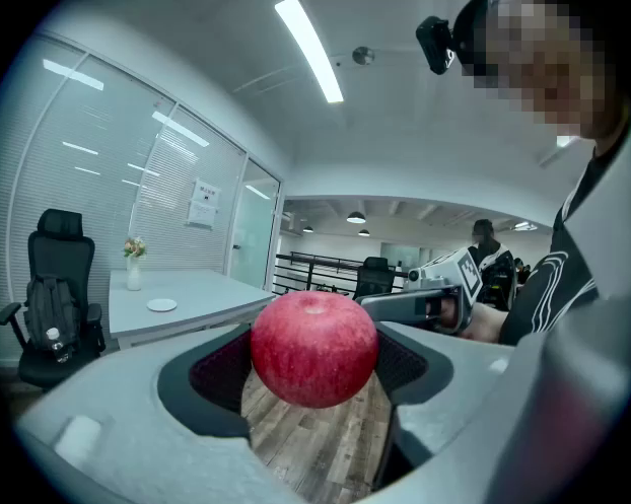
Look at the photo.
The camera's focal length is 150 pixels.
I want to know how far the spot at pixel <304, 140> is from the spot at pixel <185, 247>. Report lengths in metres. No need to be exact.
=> 2.97 metres or so.
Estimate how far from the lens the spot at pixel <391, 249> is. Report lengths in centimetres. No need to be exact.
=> The depth is 586 centimetres.
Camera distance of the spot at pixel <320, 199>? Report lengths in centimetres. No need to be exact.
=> About 270 centimetres.
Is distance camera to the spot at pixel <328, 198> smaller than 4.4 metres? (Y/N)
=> Y
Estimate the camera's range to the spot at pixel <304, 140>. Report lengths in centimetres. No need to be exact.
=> Approximately 280 centimetres.
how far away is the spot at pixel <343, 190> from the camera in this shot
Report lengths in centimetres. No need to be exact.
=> Around 243 centimetres.
